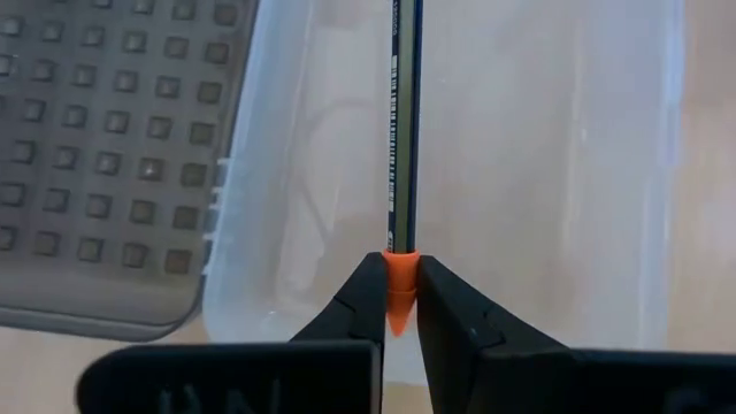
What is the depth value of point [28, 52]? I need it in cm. 14.9
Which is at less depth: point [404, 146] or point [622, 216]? point [404, 146]
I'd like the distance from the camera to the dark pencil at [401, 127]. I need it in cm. 9.8
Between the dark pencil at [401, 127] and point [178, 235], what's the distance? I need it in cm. 9.7
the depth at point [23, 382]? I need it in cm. 14.2
